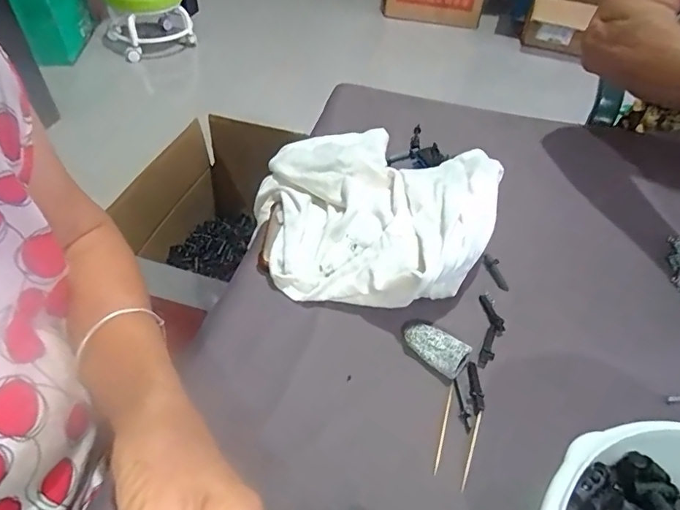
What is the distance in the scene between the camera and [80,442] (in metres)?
0.287

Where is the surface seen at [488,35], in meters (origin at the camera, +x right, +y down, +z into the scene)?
(0.611, -0.903, 1.911)

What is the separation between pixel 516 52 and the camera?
6.128 feet

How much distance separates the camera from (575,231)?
1.415ft

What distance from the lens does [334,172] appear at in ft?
1.386

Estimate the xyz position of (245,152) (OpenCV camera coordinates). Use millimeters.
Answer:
(-185, -202, 924)

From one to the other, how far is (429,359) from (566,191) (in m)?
0.264

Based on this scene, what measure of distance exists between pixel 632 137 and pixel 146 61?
1589mm

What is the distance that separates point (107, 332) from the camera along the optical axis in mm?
287

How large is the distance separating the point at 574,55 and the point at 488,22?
473 millimetres

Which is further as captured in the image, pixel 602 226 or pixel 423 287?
pixel 602 226

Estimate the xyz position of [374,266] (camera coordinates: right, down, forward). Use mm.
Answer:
(26, 8, 346)

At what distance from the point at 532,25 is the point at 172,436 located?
2029 mm

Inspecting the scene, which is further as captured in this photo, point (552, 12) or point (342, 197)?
point (552, 12)

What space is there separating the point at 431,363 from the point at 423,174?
0.529 ft

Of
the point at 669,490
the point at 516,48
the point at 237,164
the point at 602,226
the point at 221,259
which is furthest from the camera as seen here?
the point at 516,48

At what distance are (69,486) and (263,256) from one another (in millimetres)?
197

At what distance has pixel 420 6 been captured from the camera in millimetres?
1918

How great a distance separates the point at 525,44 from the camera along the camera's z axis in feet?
6.173

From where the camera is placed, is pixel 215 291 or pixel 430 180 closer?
pixel 430 180

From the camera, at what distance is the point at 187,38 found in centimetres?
167.3

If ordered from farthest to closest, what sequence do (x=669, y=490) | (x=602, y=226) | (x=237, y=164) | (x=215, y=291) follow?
(x=237, y=164) > (x=215, y=291) > (x=602, y=226) > (x=669, y=490)

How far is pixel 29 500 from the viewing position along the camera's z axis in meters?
0.266
